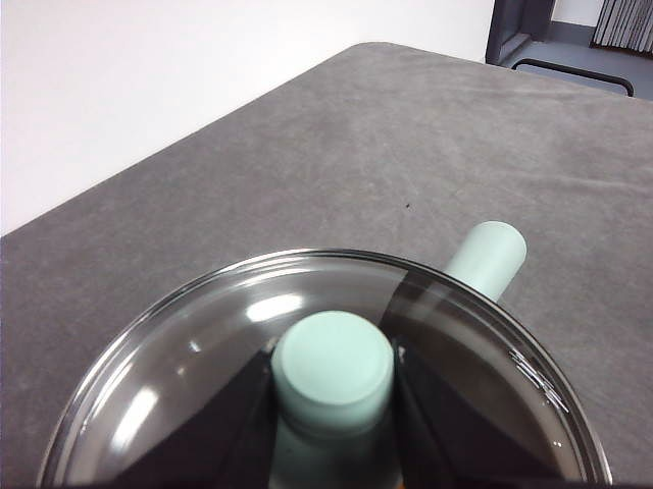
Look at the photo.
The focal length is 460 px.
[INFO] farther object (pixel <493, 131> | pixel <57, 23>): pixel <493, 131>
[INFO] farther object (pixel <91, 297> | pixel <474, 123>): pixel <474, 123>
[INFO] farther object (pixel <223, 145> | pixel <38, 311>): pixel <223, 145>
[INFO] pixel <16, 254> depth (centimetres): 41.4
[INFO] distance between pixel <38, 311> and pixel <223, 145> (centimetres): 26.9
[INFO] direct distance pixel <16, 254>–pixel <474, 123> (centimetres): 50.9
